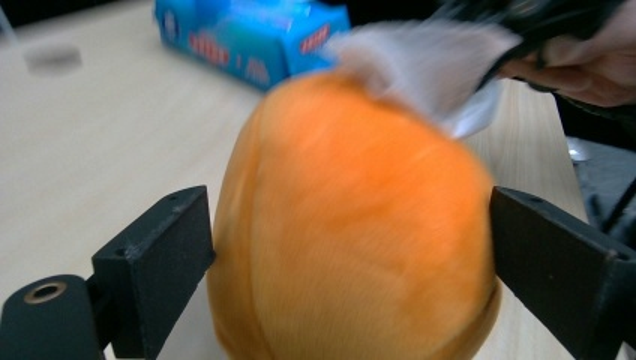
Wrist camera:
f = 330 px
(1) Which is the more faraway one, the point at (488, 80) or the point at (227, 143)? Tell me briefly.
Solution: The point at (227, 143), I'd say.
(2) Depth-wise, which is further back, the point at (182, 92) or the point at (413, 321)? Tell me briefly.
Solution: Farther: the point at (182, 92)
(3) Which sits in front relative to the camera, the point at (428, 72) or the point at (32, 182)? Tell me briefly.
Solution: The point at (428, 72), it seems.
(4) how far the point at (182, 92) from the point at (413, 321)
Tell me briefly.
Solution: My estimate is 12 inches.
(5) What is the Euclidean distance between the point at (32, 182) and the point at (428, 72)? Tell me briefly.
Solution: roughly 10 inches
(6) Based on this photo, what's the distance between the point at (488, 80) and the point at (227, 143)? Tell me briefly.
Solution: It comes to 8 inches.
(7) From the camera, how far is the point at (561, 20)? Tell me briefly.
Solution: 4 inches.
